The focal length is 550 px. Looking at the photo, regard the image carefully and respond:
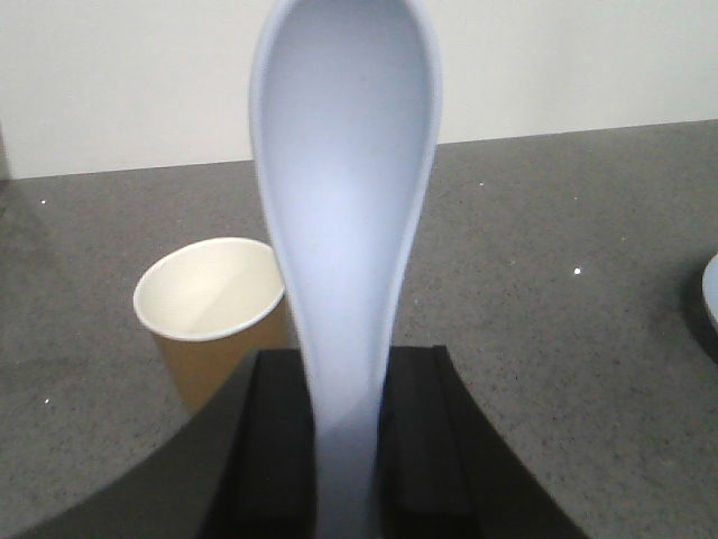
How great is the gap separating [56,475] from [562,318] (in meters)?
0.396

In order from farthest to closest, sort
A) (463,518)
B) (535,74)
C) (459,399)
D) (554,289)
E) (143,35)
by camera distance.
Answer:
(535,74) → (143,35) → (554,289) → (459,399) → (463,518)

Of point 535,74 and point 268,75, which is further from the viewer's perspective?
point 535,74

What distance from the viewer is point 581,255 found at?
1.762ft

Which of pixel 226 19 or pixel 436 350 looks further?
pixel 226 19

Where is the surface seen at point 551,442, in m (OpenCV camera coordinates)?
(0.138, 0.131, 0.374)

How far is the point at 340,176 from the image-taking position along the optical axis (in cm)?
11.4

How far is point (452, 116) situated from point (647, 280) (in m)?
0.334

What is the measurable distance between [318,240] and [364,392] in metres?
0.032

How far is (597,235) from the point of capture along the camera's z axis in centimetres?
56.5

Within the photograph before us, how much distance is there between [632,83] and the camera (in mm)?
734

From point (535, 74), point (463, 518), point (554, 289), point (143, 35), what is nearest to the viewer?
point (463, 518)

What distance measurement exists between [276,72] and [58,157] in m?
0.708

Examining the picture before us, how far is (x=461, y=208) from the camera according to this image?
2.026 feet

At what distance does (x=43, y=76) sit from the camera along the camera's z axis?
652 mm

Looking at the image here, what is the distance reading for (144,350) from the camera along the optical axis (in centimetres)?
46.0

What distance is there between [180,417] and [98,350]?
110 millimetres

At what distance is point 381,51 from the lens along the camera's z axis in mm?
103

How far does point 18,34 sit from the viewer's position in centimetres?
62.3

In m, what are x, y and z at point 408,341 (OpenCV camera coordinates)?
(0.052, 0.077, 0.454)

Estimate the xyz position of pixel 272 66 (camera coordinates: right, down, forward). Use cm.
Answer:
(-1.3, -3.3, 10.1)

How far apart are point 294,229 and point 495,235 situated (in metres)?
0.488

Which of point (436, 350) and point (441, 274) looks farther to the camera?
point (441, 274)
